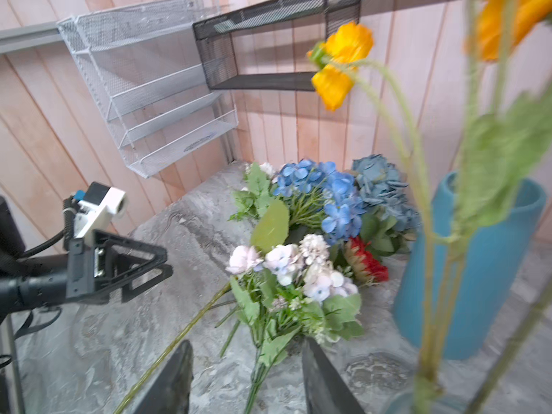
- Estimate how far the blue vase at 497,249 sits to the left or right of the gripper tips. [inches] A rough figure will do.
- Something like 9 inches to the right.
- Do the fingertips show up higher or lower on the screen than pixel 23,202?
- The fingertips are lower in the image.
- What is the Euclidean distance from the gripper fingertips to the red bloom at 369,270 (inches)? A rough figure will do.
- It's 13 inches.
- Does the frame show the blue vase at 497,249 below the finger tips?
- No.
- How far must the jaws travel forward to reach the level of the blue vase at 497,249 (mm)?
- 110 millimeters forward.
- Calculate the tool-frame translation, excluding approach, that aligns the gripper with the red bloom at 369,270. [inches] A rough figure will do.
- It's 8 inches to the right and 6 inches down.
